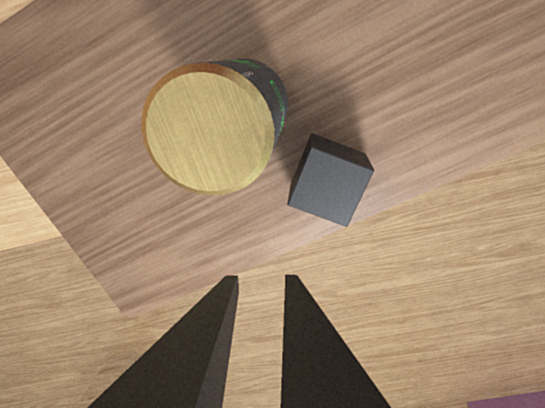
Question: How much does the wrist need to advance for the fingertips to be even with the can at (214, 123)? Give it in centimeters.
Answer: The forward distance from the fingertips along the gripper's axis to the can at (214, 123) is 7.8 centimeters.

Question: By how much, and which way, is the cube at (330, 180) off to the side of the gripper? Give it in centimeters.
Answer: The off-center distance of the cube at (330, 180) from the gripper centerline is 3.7 centimeters right.

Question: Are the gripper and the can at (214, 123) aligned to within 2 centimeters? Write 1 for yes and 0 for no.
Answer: 0

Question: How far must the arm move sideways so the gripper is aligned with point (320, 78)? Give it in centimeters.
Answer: The arm's lateral step to align the jaws with point (320, 78) is 3.2 centimeters right.

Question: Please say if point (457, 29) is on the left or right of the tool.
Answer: The side of the gripper that point (457, 29) is on is the right.

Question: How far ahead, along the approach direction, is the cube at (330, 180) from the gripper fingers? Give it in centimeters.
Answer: Depth-wise, along the approach, the cube at (330, 180) lies in front of the fingers by 14.7 centimeters.

